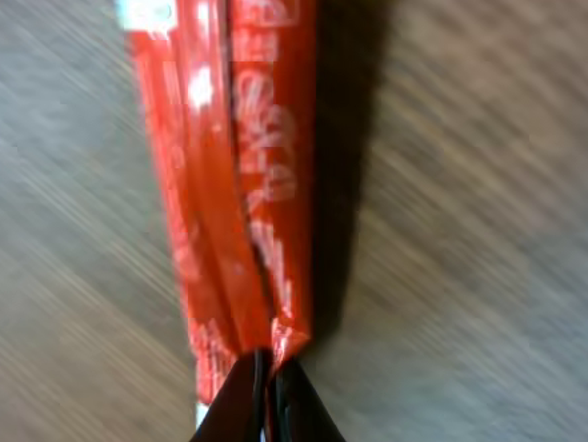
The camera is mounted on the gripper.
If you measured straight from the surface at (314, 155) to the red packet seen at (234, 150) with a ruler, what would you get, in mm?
14 mm
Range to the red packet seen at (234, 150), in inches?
2.8 in
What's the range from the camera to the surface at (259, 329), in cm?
8.4 cm
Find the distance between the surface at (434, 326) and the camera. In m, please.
0.085 m
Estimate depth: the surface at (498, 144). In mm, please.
70 mm
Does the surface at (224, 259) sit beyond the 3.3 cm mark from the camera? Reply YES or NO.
YES
